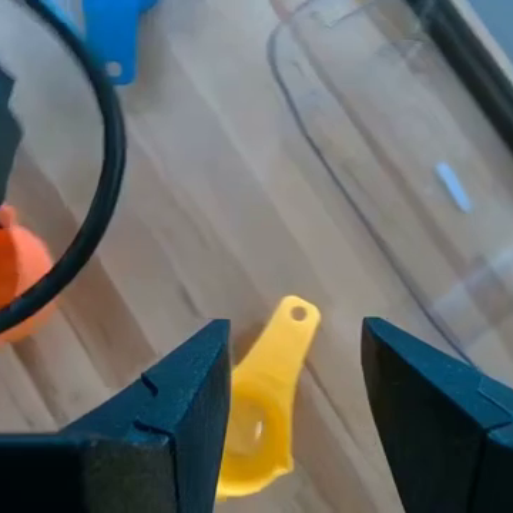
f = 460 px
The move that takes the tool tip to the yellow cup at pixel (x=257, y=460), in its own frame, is one centimetre to the left, nineteen centimetres down and fifteen centimetres forward.
